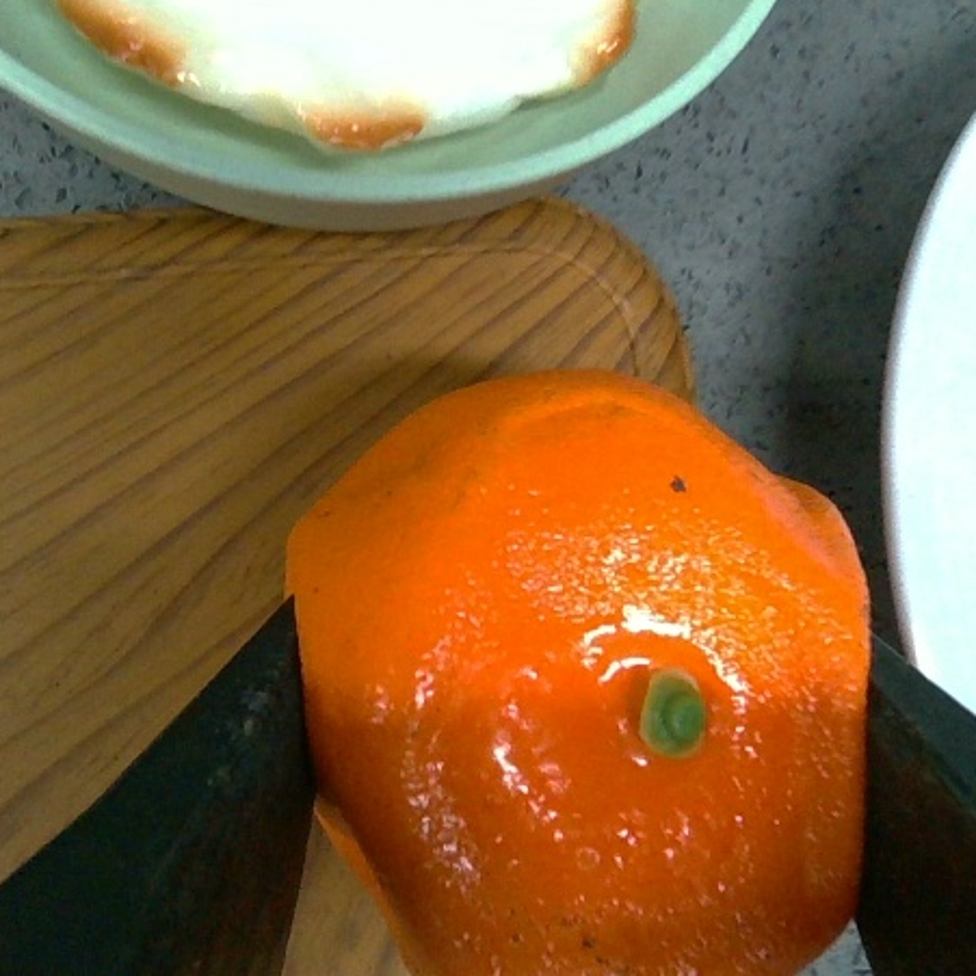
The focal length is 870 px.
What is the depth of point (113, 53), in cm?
11.7
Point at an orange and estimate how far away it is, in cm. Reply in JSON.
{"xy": [585, 639], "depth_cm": 7.7}
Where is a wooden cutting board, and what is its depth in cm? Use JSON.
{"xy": [66, 429], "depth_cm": 12.9}
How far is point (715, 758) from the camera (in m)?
0.076
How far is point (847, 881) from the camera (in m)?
0.079
